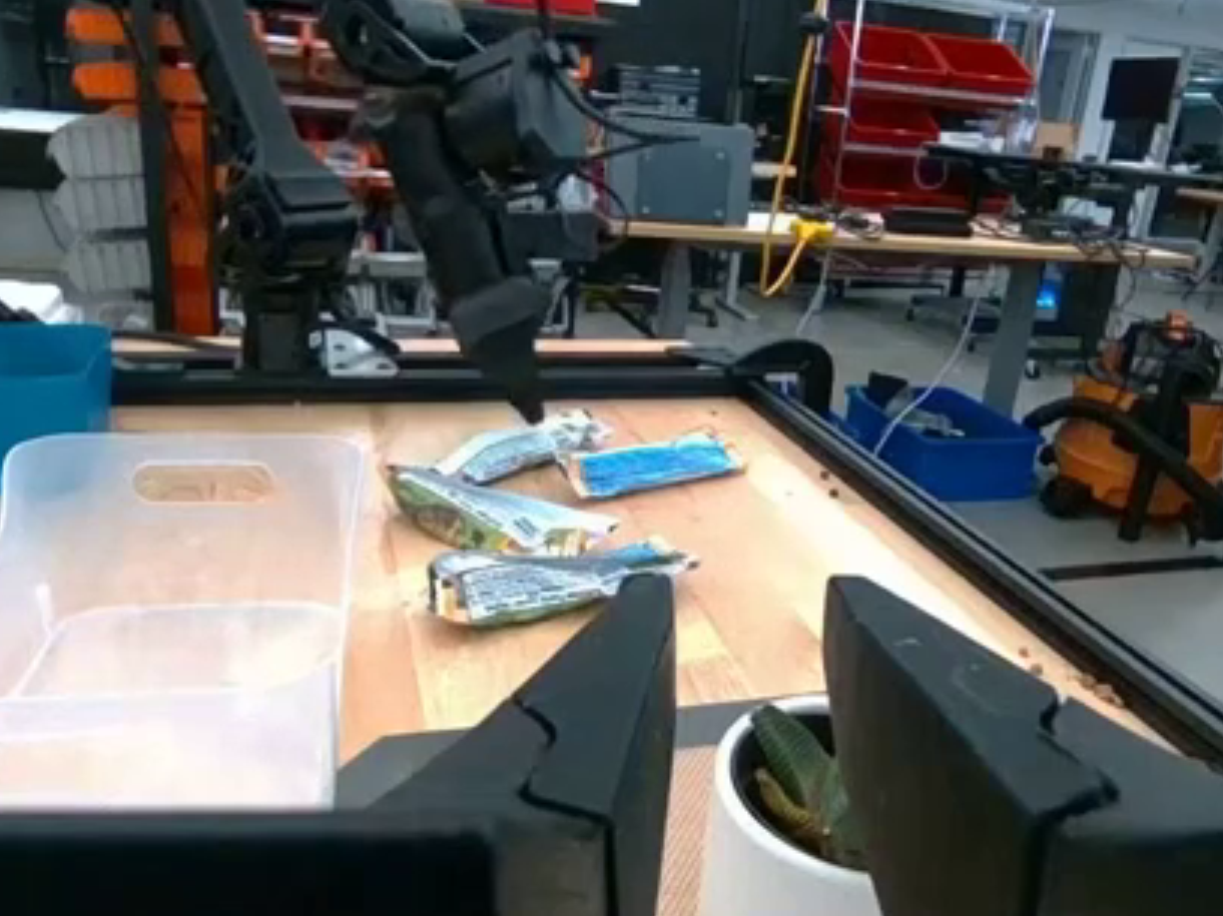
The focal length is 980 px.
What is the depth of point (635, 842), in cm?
6.9
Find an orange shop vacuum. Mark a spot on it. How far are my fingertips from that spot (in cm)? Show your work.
Where the fingertips would meet: pixel (751, 613), depth ≈ 10.9 cm
Orange shop vacuum: pixel (1137, 454), depth ≈ 264.4 cm
Forward = object depth − fingertip depth = 264.4 − 10.9 = 253.5 cm
Right of the fingertips ≈ 129.7 cm
Down from the fingertips ≈ 0.2 cm
Distance = √(forward² + right² + down²) = √(253.5² + 129.7² + 0.2²) = 284.8 cm
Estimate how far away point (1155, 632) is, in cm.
223.7
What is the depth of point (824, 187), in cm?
470.5
